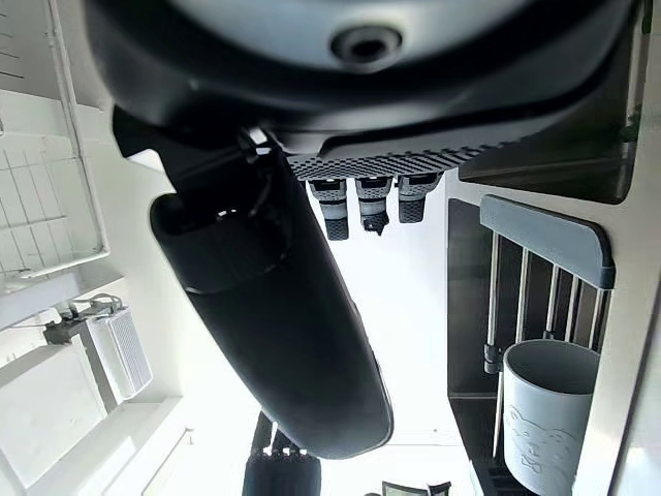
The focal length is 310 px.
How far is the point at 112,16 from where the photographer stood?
0.127 feet

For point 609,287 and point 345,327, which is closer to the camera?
point 345,327

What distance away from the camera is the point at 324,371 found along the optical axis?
0.074 metres

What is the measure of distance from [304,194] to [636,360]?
191 mm

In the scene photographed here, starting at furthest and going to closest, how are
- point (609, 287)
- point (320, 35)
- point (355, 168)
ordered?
1. point (609, 287)
2. point (355, 168)
3. point (320, 35)

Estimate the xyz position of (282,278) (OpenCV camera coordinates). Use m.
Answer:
(-0.010, 0.004, 0.063)

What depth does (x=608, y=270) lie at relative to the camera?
161 mm

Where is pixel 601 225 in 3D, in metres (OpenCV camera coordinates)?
(0.146, -0.017, 0.167)

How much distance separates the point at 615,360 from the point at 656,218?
0.078m

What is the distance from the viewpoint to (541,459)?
0.261 metres

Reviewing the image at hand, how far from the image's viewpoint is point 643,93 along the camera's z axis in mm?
134

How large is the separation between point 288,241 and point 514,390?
11.45 inches

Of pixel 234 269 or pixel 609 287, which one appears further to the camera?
pixel 609 287

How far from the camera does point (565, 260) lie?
0.639 feet

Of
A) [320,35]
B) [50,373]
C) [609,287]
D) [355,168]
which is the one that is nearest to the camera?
[320,35]

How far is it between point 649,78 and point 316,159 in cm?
16.0

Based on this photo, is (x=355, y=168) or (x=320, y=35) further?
(x=355, y=168)

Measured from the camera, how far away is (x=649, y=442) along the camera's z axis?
14.8cm

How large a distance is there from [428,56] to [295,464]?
0.822ft

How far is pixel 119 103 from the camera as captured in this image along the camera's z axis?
51 millimetres

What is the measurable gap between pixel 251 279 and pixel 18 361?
6.150ft

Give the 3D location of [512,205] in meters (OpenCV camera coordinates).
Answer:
(0.152, -0.044, 0.259)

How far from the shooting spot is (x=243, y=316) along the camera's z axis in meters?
0.064
